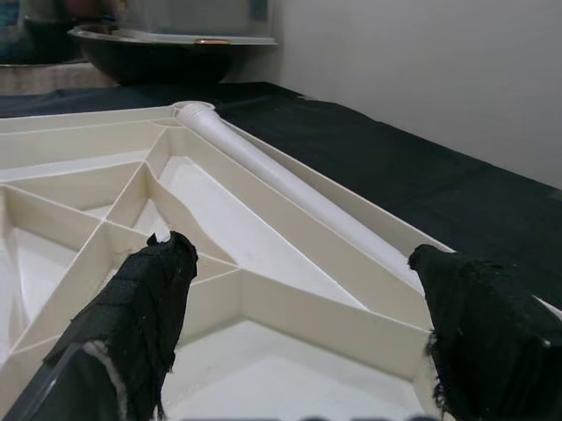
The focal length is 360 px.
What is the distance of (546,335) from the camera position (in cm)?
6.0

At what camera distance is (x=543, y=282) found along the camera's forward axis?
0.27 m

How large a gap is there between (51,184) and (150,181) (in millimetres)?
77

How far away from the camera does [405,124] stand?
0.60 meters

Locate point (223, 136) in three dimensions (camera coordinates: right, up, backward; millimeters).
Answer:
(-67, 81, -393)

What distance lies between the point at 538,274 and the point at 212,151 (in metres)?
0.32

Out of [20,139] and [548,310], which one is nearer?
[548,310]

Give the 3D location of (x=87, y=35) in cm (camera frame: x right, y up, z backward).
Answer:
(-39.6, 35.2, -71.1)

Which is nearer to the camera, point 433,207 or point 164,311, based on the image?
point 164,311

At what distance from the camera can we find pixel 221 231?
29.4 centimetres

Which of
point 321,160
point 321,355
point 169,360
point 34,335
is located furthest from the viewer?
point 321,160

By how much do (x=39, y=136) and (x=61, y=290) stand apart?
26.5 cm

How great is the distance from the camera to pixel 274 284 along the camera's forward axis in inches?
8.05

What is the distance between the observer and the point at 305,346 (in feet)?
0.68

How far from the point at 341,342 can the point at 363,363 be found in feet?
0.06

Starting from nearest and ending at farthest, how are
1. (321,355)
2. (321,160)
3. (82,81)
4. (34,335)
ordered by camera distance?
(34,335) < (321,355) < (321,160) < (82,81)

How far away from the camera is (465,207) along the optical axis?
1.229 ft

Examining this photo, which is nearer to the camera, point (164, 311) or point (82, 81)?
point (164, 311)

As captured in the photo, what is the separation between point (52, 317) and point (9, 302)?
0.05 metres

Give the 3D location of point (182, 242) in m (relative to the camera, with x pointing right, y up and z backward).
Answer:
(-0.028, -0.009, -0.099)

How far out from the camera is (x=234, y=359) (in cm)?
19.6

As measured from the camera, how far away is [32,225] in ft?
0.87

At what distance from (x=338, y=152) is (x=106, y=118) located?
0.974 feet
